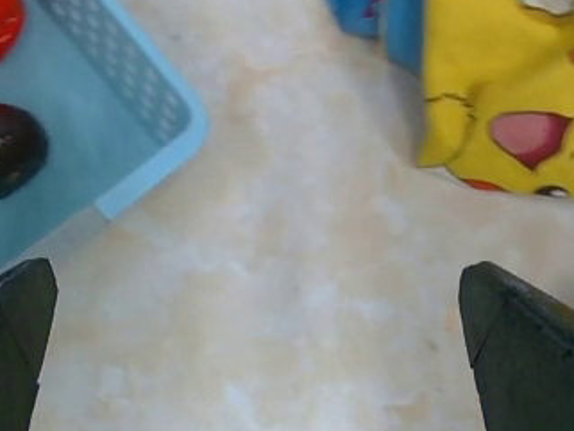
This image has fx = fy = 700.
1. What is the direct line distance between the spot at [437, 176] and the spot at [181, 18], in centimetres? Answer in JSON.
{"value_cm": 17.6}
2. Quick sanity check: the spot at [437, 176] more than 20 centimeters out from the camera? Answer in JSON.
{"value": true}
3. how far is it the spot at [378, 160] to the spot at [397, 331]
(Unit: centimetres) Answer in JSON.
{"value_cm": 9.8}
